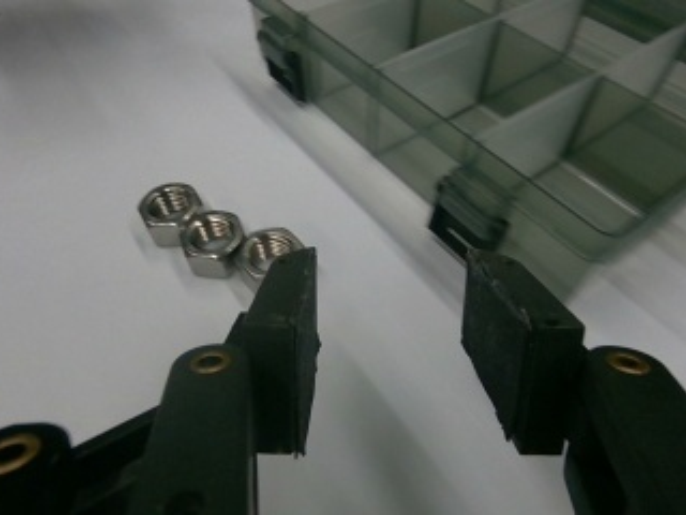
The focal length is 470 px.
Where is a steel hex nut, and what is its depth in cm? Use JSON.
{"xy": [273, 241], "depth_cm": 16.2}
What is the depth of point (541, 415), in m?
0.074
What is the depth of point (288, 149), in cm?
20.1
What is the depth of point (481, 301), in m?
0.089
